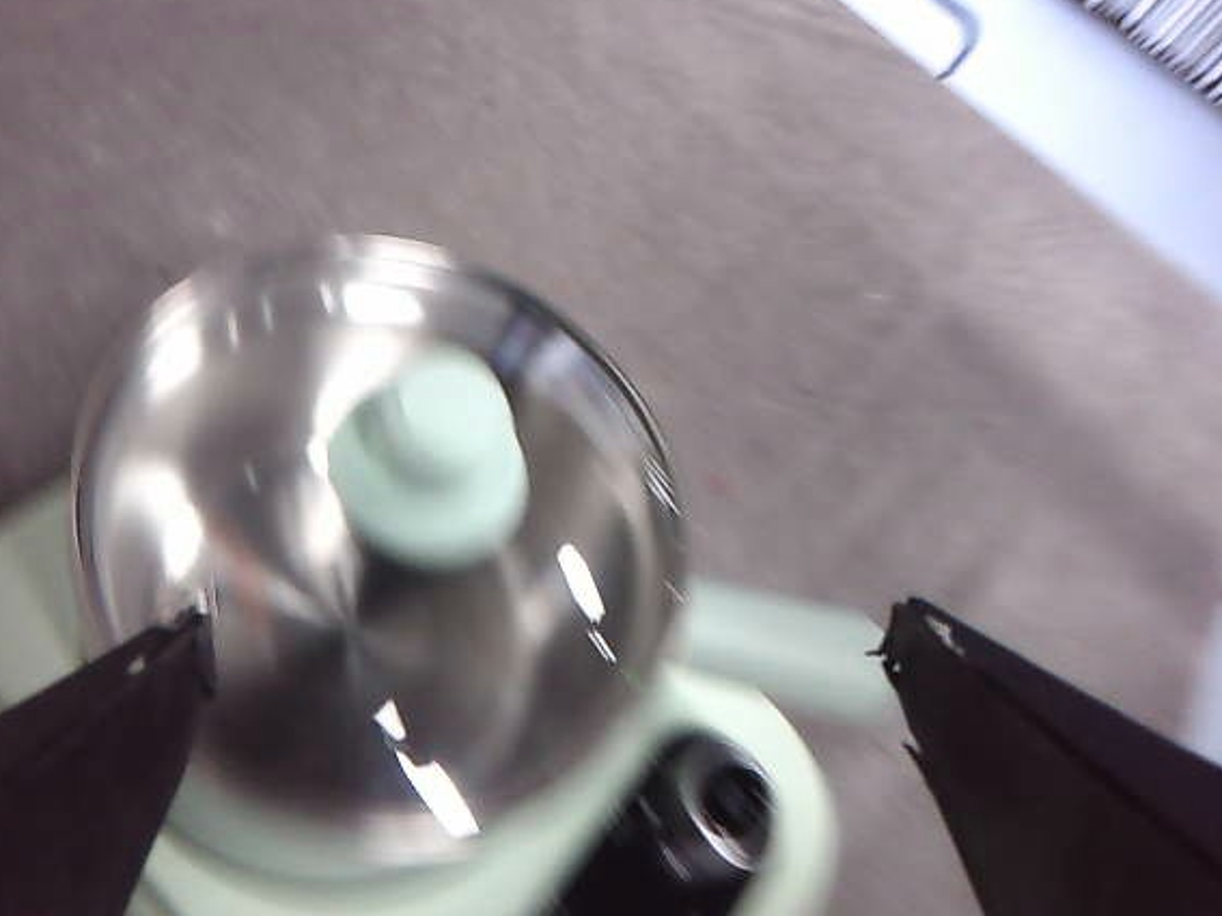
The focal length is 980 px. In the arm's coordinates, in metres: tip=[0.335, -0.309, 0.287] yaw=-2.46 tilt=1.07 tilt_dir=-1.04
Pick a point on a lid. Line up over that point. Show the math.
Lid: pixel (442, 608)
Going straight down, the gripper lands at: (412, 871)
Gap right in the image ≈ 0.000 m
Gap up in the image ≈ 0.054 m
Image right, in the arm's axes = (cos(yaw), sin(yaw)) = (cos(-2.46), sin(-2.46)) = (-0.777, -0.630)
Image up, in the arm's axes = (-sin(yaw), cos(yaw)) = (0.630, -0.777)
Move = gap right × image right + gap up × image up = 0.000 × (-0.777, -0.630) + 0.054 × (0.630, -0.777) = (0.034, -0.042) m
Goal = tip + move = (0.335, -0.309) + (0.034, -0.042) = (0.369, -0.351) m
Distance to move = √(0.034² + (-0.042)²) = 0.054 m
Lined up before moving (within 0.02 m)? 0.054 ≥ 0.02, so no
